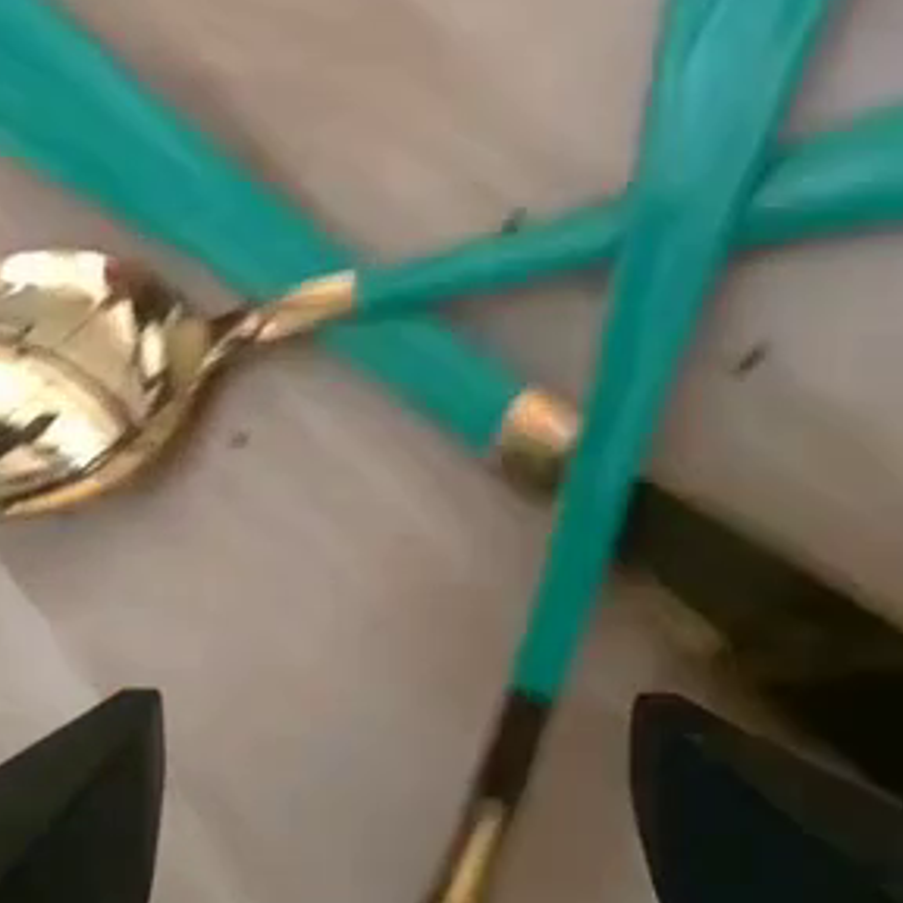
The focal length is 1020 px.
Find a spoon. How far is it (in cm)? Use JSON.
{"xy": [4, 390], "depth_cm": 11.8}
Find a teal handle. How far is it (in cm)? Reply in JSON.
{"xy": [735, 39], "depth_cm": 8.7}
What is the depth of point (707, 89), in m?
0.09
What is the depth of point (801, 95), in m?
0.09
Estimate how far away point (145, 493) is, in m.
0.13
